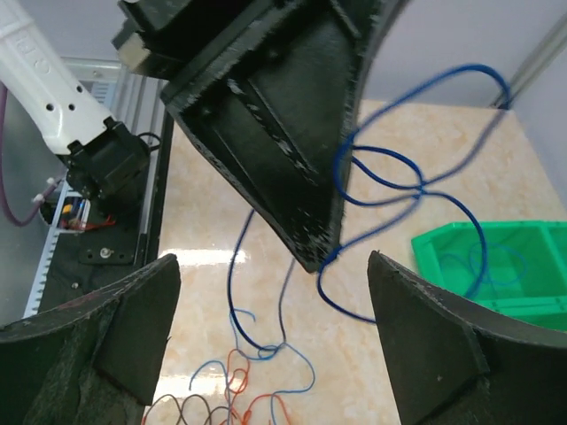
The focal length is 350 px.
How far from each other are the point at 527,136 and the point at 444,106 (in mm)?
182

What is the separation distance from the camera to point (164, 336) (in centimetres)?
12.9

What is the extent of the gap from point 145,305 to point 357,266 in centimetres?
43.4

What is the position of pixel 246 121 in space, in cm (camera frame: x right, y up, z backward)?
(-1.2, 3.2, -11.7)

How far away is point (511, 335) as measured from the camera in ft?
0.229

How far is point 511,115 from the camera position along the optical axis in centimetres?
74.0

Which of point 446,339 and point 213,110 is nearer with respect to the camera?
point 446,339

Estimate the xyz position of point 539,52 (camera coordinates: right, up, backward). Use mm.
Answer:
(503, 320, -675)

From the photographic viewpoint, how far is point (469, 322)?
0.261 feet

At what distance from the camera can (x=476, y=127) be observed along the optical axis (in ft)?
2.308

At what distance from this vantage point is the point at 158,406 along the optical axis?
1.287 feet

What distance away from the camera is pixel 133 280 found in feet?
0.358

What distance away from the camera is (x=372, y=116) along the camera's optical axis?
67.1cm

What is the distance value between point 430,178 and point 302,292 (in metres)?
0.322

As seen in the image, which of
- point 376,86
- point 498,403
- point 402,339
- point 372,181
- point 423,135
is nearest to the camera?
point 498,403

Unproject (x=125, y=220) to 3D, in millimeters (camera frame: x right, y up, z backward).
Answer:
(-223, -8, -487)

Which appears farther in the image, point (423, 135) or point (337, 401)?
point (423, 135)

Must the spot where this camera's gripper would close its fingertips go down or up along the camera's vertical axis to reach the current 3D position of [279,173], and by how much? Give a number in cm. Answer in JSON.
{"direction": "up", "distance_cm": 3.5}

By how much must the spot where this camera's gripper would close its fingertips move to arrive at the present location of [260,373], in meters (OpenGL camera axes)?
(-0.024, -0.174, -0.275)

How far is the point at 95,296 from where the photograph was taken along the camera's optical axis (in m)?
0.097

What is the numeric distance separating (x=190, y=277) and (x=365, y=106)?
0.471 m

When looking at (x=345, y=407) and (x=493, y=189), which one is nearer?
(x=345, y=407)

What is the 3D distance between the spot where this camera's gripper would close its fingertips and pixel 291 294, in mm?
341

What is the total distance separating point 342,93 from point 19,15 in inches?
13.90

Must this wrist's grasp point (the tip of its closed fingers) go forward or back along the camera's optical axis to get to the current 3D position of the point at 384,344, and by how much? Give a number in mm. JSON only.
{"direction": "back", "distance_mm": 21}

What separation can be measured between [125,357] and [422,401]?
0.275 ft

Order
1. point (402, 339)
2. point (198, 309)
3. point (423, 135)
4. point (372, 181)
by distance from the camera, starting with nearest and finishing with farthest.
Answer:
point (402, 339)
point (198, 309)
point (372, 181)
point (423, 135)
